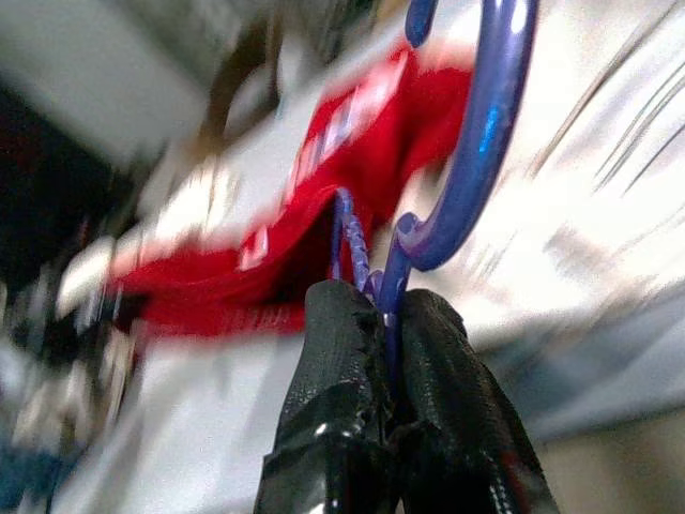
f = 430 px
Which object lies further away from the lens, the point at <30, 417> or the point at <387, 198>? The point at <30, 417>.
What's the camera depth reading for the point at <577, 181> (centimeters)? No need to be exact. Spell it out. Twenty-two centimetres.
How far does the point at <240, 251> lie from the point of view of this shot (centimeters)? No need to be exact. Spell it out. Twenty-nine centimetres.
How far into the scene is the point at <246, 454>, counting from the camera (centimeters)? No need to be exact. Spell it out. Thirty centimetres.
